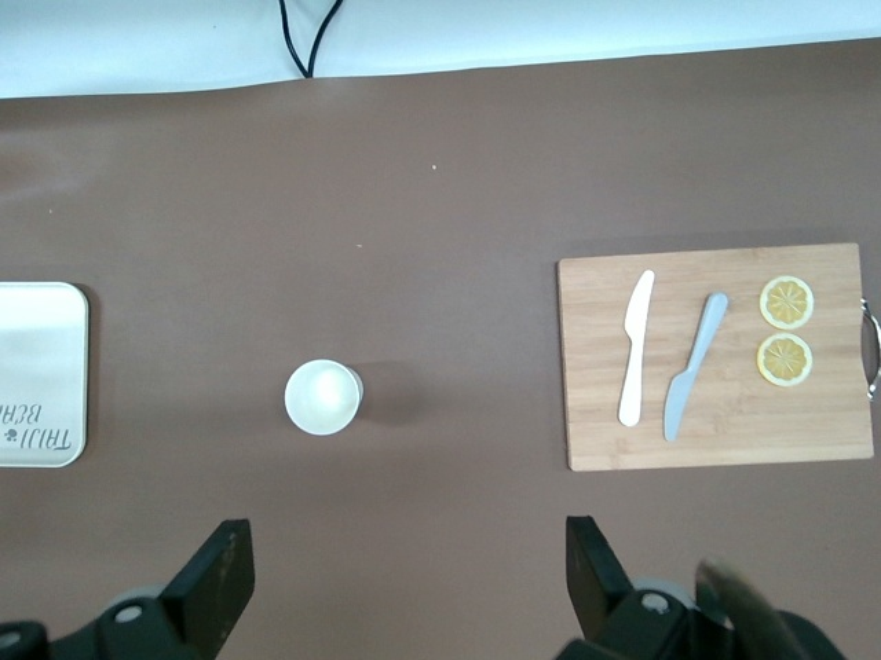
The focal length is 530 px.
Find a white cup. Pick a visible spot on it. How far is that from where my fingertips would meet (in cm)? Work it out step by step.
Where the fingertips would meet: at (408, 525), depth ≈ 16.4 cm
White cup: at (322, 392), depth ≈ 54.8 cm
Forward = object depth - fingertip depth = 54.8 - 16.4 = 38.4 cm
Right of the fingertips ≈ -11.3 cm
Down from the fingertips ≈ 0.2 cm
Distance = √(forward² + right² + down²) = √(38.4² + (-11.3)² + 0.2²) = 40.0 cm
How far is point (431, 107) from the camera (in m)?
0.625
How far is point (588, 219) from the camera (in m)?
0.611
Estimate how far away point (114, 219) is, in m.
0.641
